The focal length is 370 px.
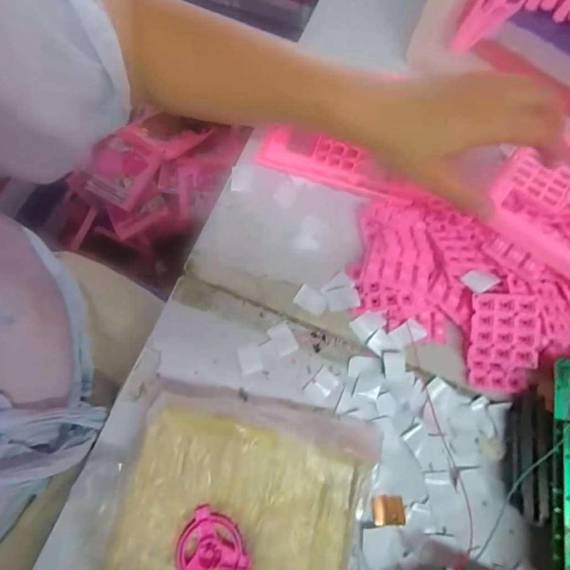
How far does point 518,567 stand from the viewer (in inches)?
12.56

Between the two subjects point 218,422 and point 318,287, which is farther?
point 318,287

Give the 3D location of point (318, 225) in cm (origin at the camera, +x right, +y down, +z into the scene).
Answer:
(3.4, -6.2, 38.2)

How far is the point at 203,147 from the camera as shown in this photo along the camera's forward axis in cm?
85.2

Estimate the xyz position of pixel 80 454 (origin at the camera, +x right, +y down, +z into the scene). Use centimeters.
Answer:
(-16.4, 13.5, 29.9)

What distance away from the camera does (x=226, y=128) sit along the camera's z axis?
2.851 ft

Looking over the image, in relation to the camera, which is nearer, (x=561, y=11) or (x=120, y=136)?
(x=561, y=11)

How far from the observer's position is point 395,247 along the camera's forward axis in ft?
1.136

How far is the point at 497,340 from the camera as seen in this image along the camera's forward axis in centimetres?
32.8

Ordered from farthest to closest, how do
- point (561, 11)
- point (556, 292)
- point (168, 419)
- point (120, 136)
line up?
point (120, 136), point (561, 11), point (556, 292), point (168, 419)

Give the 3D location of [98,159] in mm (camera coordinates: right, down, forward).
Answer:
(-420, -285, 812)

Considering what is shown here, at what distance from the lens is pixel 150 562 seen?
0.946 feet

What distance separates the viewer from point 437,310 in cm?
35.0

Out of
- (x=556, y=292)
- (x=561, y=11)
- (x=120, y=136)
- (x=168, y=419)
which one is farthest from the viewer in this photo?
(x=120, y=136)

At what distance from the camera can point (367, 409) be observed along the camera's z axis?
0.344m

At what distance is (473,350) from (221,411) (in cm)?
22.3

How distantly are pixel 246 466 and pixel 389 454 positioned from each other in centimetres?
12.5

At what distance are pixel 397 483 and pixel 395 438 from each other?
1.39 inches

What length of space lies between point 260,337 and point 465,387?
191mm

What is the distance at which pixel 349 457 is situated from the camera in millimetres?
303

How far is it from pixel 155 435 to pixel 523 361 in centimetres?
30.9

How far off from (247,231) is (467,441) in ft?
0.909

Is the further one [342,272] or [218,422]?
[342,272]
